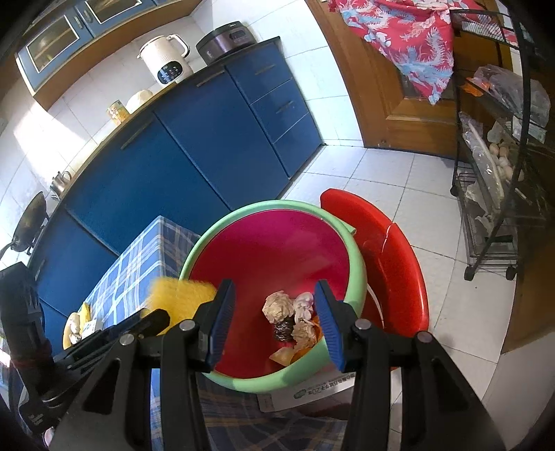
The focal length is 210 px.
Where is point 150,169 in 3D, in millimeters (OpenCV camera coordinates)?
(-458, -220, 656)

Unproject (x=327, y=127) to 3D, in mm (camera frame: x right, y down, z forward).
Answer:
(321, -638, 1199)

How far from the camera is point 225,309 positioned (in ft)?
0.314

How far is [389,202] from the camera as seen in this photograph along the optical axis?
2.754 ft

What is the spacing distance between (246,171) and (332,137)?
648 millimetres

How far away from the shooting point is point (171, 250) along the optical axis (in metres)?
0.379

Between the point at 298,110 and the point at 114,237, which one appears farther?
the point at 298,110

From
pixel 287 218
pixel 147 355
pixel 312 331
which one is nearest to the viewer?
pixel 147 355

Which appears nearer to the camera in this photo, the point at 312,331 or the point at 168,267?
the point at 168,267

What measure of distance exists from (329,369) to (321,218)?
29.3cm

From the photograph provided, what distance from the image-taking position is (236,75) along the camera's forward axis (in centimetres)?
76.3

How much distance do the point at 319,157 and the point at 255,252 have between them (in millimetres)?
1081

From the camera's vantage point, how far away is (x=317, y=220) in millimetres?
269

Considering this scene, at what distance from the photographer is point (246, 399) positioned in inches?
10.99

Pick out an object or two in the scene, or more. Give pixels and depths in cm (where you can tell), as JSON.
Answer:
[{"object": "red stool", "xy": [395, 264], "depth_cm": 22.9}, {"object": "wire rack", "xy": [496, 146]}]

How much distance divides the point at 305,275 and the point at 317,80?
3.510ft

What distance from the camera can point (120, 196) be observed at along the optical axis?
597 mm

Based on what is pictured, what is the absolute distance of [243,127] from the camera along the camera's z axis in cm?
88.2
